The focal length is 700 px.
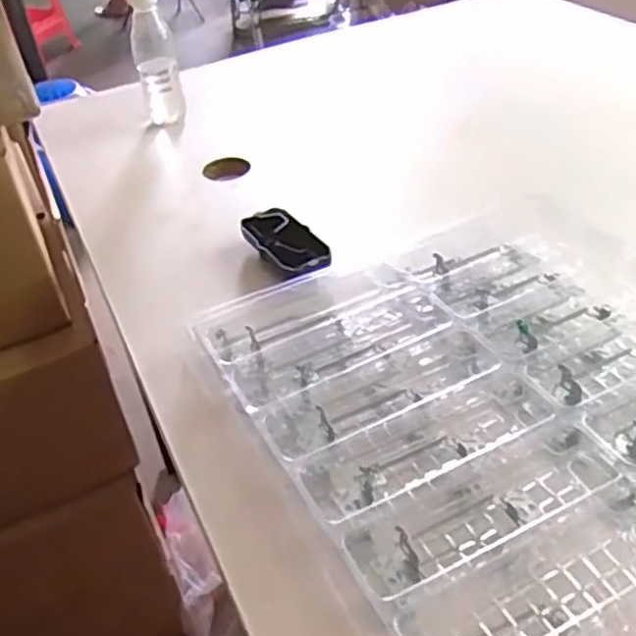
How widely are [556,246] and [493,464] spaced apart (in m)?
0.240

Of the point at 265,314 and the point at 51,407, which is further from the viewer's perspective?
the point at 51,407

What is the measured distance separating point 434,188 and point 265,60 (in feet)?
1.175

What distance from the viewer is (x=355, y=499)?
0.418 m

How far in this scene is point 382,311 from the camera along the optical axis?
0.546m

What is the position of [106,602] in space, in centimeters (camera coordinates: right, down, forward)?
(-30.8, 41.4, 98.9)

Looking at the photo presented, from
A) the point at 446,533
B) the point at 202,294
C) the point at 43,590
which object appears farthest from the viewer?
the point at 43,590

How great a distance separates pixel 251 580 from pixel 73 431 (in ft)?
1.496

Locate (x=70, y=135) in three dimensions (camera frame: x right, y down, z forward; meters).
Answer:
(-0.326, -0.239, 0.909)

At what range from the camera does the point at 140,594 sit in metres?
0.988

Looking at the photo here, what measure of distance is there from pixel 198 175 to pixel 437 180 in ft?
0.962

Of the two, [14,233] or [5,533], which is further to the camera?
[5,533]

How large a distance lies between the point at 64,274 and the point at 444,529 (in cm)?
50.6

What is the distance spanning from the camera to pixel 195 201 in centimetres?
79.0

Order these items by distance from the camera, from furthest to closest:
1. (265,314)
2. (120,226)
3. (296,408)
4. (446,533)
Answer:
(120,226) → (265,314) → (296,408) → (446,533)

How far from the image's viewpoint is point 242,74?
1.008 m

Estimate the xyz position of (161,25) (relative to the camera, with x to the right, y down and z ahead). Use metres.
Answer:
(-0.192, -0.358, 0.854)

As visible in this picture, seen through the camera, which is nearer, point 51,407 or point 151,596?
point 51,407

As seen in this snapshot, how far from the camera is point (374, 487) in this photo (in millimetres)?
413

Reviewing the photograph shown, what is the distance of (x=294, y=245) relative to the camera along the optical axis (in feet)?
2.164

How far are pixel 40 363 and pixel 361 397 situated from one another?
0.407m

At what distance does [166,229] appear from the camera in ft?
2.406

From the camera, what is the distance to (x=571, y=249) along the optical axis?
58.9cm
